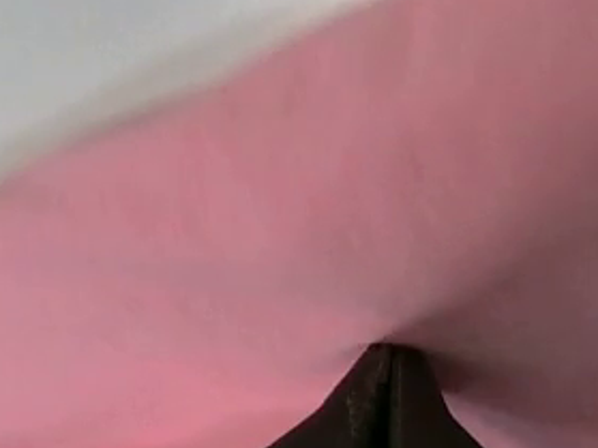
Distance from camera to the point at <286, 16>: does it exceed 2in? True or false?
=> True.
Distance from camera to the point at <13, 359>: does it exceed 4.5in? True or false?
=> True.
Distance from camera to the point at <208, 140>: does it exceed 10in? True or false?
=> False.
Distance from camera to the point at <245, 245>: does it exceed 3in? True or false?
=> True.
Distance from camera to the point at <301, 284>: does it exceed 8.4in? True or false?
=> False.
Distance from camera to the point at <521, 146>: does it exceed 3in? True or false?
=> True.
